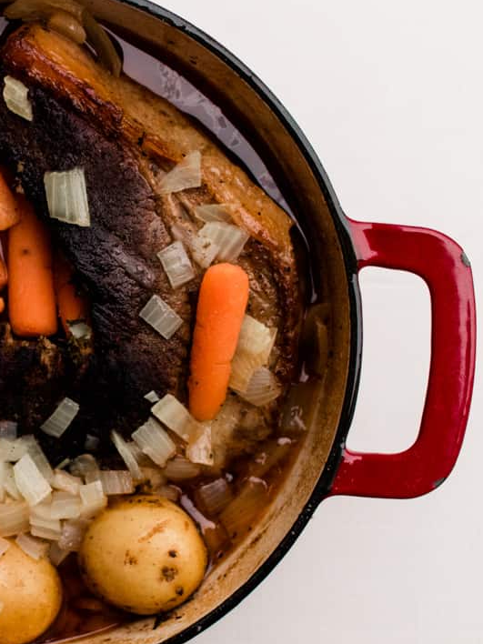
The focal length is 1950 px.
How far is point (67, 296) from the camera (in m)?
0.742
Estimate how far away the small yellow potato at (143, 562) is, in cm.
73.4
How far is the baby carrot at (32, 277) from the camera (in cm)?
74.0
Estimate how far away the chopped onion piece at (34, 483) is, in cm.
74.1
